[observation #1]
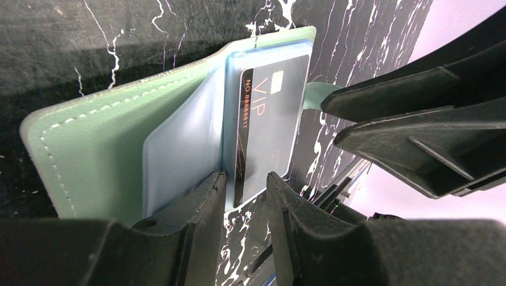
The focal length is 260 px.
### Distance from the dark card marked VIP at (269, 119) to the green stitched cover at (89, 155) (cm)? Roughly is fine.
9 cm.

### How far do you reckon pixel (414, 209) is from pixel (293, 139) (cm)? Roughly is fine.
63 cm.

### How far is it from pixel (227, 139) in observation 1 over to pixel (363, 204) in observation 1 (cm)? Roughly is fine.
70 cm.

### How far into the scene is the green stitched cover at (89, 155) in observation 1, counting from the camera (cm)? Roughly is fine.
8 cm.

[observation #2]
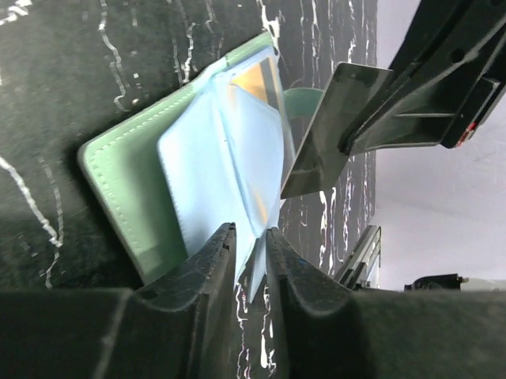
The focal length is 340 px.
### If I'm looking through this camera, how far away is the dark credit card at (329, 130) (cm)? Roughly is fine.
20 cm.

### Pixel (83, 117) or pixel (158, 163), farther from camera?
Pixel (158, 163).

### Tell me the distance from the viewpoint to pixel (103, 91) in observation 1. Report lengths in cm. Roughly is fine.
8 cm.

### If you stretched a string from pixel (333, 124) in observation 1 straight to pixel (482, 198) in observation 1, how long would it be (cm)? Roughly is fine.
50 cm.

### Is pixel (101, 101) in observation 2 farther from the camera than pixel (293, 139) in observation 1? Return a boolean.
False

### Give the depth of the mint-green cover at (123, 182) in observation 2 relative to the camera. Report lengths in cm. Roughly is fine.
11 cm.

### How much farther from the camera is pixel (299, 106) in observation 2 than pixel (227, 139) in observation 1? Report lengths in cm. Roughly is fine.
10 cm.

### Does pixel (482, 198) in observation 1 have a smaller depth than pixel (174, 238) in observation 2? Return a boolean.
False

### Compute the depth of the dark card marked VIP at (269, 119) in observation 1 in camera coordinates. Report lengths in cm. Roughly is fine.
14 cm.

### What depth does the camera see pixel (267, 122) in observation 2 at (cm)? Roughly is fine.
19 cm.

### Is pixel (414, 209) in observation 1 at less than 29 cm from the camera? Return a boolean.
False

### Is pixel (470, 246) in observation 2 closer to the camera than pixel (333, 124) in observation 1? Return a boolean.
False

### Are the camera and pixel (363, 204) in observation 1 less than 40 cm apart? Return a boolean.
False

